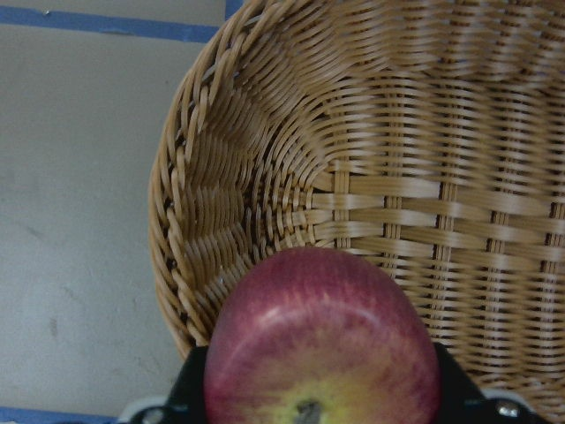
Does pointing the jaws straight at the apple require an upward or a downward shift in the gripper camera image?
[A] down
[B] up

B

